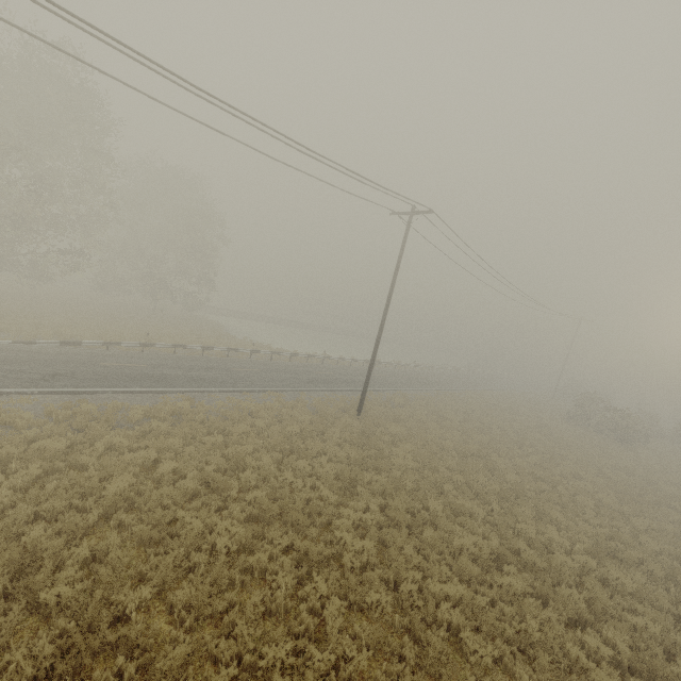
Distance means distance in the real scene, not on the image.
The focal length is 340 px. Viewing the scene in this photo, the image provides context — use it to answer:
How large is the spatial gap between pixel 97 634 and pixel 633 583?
562 inches

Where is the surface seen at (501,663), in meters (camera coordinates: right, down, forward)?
(3.32, 6.66, 7.02)

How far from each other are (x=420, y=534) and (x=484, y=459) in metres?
8.96

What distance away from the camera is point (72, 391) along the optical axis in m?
14.2

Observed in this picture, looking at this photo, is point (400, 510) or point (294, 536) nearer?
point (294, 536)

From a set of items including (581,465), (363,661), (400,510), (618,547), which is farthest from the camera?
(581,465)

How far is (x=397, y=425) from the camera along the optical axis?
19.1 m

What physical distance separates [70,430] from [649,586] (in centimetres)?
1853

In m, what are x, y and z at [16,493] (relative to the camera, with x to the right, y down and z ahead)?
(-7.69, 3.62, 8.08)

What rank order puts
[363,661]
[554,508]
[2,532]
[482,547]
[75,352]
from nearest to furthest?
[363,661], [2,532], [482,547], [554,508], [75,352]

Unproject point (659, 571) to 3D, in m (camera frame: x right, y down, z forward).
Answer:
(10.13, 7.35, 10.82)

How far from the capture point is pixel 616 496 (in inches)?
654

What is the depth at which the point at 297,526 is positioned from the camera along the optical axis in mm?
9234

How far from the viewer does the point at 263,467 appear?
460 inches

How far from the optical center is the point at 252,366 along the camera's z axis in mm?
25156

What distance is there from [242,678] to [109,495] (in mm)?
5169

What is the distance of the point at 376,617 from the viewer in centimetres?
727

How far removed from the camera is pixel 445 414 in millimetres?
24828

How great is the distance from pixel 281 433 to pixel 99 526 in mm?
7559

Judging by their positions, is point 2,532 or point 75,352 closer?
point 2,532
